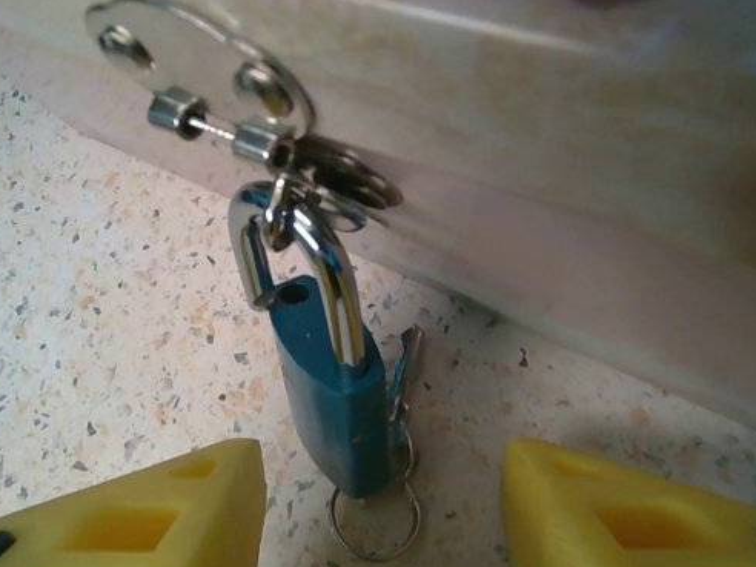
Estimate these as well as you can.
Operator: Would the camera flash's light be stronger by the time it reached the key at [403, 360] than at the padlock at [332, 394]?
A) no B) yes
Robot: A)
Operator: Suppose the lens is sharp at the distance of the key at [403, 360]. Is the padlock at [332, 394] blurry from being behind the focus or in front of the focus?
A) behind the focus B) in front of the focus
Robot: B)
